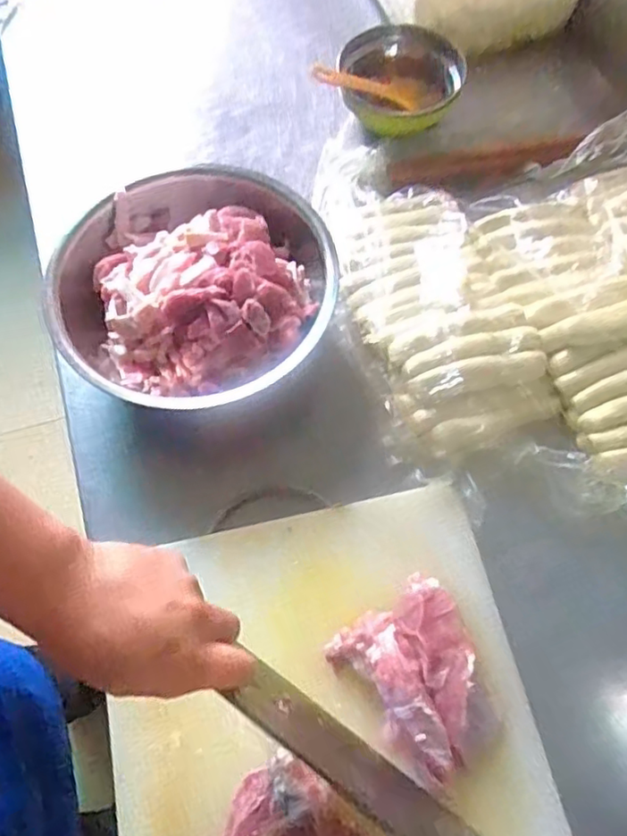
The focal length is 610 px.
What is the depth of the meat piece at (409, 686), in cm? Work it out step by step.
Edge pixels: (353, 624), (463, 764)
Real size ≈ 13.3 cm
Size in the image = √((463 − 353)² + (764 − 624)²) = 178 px
Depth = focal length × real size / size in the image = 610 × 13.3 / 178 = 45.6 cm
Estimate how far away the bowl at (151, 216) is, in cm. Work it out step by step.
Edge pixels: (45, 288), (338, 288)
Real size ≈ 27.6 cm
Size in the image = 338 − 45 = 293 px
Depth = focal length × real size / size in the image = 610 × 27.6 / 293 = 57.5 cm
